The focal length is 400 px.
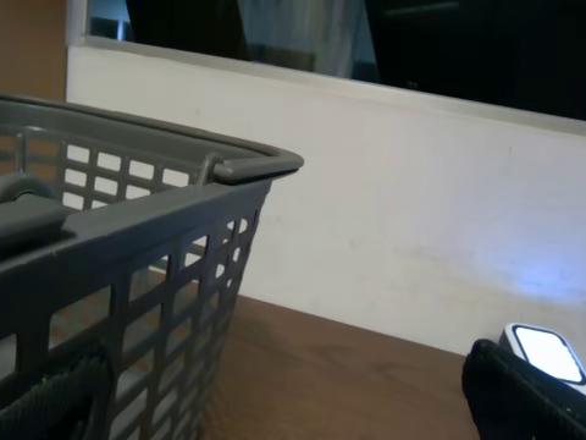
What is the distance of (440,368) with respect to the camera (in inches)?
22.60

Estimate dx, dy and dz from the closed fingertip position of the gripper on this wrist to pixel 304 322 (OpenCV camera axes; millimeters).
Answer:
(21, 128, 536)

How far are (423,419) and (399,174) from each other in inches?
12.80

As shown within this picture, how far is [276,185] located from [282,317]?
209 millimetres

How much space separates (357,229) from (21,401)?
1.878 feet

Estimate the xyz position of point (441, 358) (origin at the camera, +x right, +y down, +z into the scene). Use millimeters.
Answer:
(224, 209, 601)

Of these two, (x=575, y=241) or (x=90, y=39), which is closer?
(x=575, y=241)

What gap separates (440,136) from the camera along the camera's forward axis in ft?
1.854

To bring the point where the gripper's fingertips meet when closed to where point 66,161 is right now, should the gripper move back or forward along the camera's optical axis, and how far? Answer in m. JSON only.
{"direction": "forward", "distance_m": 0.268}

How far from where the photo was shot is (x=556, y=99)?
564 mm

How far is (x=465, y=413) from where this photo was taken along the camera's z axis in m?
0.487

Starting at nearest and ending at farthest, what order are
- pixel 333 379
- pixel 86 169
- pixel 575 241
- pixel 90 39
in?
pixel 86 169 → pixel 333 379 → pixel 575 241 → pixel 90 39

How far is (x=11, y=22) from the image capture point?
1.732 feet

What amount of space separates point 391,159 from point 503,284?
25.0 cm

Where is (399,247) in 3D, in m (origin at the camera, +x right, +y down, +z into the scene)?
(0.163, 0.042, 0.611)

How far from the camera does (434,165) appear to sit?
0.575 meters

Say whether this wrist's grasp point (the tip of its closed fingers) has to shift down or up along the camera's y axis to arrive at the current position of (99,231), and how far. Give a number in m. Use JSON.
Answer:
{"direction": "up", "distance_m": 0.031}

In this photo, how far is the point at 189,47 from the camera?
649 mm

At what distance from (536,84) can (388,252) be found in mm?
317

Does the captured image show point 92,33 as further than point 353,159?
Yes

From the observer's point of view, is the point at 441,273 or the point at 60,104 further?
the point at 441,273

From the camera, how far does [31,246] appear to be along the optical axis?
0.075 m

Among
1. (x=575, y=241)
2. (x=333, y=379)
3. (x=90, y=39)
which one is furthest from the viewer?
(x=90, y=39)

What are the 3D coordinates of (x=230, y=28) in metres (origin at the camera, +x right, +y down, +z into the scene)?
(-0.101, -0.305, 0.630)

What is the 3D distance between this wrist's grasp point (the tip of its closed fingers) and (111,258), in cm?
5.0

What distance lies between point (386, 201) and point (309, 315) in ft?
0.734

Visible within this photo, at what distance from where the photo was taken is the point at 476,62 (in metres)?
0.573
